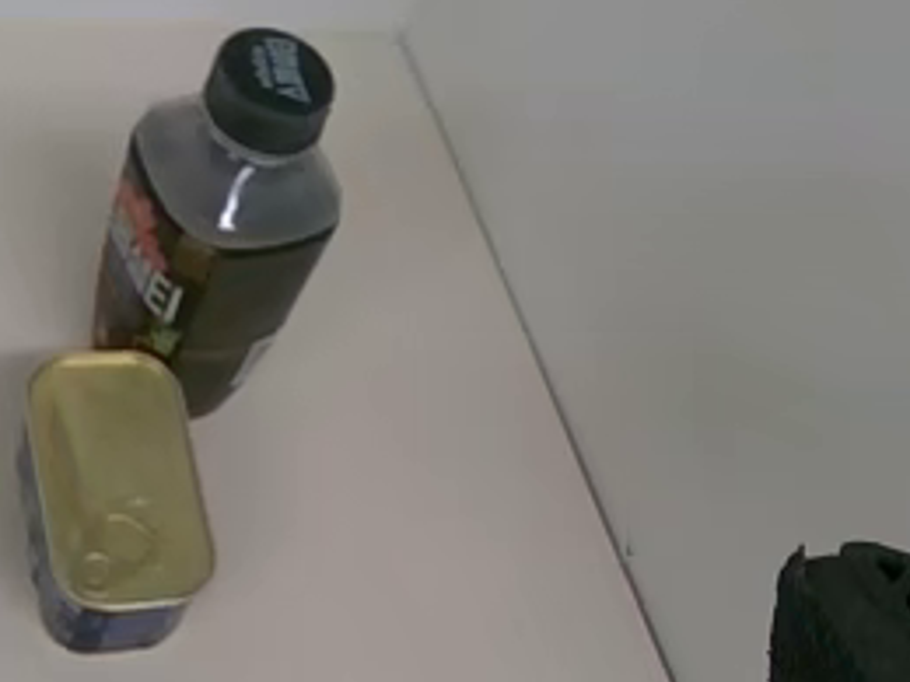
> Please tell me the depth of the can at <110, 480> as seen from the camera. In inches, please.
approximately 18.7 inches
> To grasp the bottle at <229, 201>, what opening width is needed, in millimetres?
approximately 70 millimetres
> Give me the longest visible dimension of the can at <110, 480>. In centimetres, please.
approximately 10.6 centimetres
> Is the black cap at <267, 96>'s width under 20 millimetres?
no
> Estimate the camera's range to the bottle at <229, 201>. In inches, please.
approximately 17.7 inches
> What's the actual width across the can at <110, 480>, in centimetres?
approximately 5.8 centimetres
